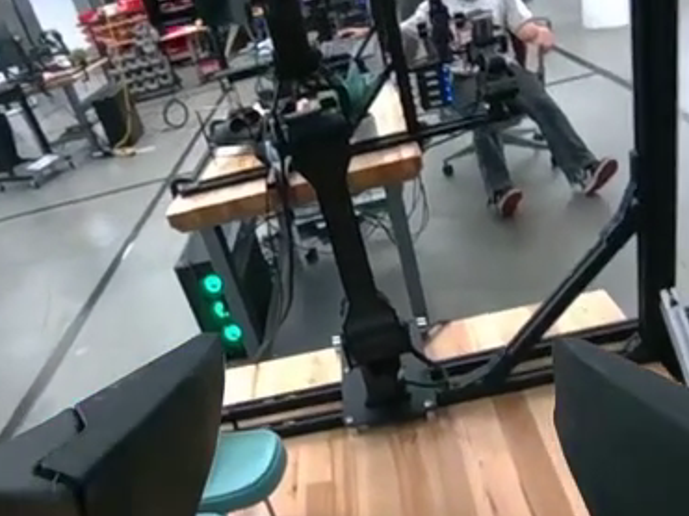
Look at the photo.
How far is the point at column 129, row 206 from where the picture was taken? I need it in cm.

About 466.9cm from the camera.

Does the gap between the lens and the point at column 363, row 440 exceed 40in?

Nope

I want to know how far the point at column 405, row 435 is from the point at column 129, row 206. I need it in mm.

About 4294mm apart.

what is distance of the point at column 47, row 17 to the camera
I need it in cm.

About 519.7cm from the camera.

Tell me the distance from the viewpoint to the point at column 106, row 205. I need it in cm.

The depth is 485.3cm.

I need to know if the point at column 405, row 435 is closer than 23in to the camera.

Nope

